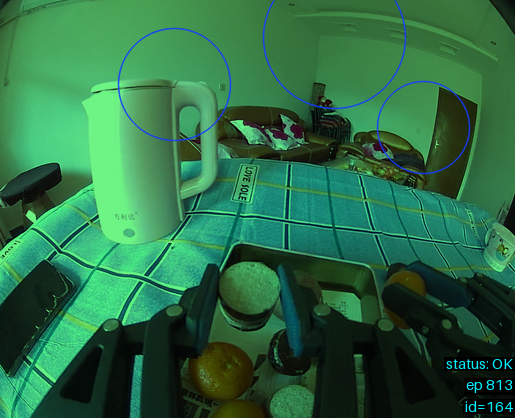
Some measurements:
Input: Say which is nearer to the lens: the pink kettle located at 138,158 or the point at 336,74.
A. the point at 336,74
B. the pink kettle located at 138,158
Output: B.
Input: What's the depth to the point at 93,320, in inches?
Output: 6 in
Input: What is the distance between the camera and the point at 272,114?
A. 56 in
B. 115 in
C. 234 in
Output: B.
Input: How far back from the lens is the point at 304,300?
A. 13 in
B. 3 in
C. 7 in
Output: B.
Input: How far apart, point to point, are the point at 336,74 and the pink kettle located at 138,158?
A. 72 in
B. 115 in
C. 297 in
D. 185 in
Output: D.
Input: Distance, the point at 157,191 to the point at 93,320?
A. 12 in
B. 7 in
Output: B.
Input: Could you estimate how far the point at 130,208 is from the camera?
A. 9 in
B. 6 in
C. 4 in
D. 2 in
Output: A.
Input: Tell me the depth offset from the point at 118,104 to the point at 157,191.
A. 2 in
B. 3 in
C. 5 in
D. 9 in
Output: B.
